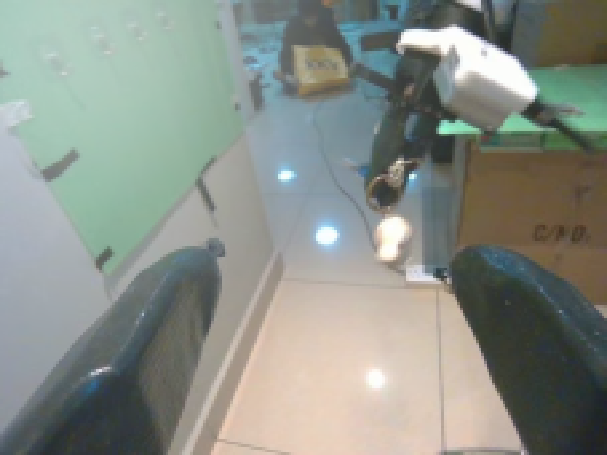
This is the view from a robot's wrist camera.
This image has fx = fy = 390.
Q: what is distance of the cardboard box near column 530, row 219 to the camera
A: That's 38.6 inches.
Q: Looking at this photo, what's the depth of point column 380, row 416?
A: It's about 35.9 inches away.
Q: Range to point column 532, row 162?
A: Approximately 35.4 inches.
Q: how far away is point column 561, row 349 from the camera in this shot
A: I'd estimate 2.5 inches.
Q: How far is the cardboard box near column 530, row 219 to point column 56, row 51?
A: About 40.9 inches.
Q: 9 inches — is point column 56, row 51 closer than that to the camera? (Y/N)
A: N
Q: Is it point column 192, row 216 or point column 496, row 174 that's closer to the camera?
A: Point column 192, row 216, by the look of it.
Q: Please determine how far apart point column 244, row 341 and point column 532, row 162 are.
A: Approximately 33.0 inches.
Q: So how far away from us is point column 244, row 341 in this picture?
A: 39.9 inches, roughly.
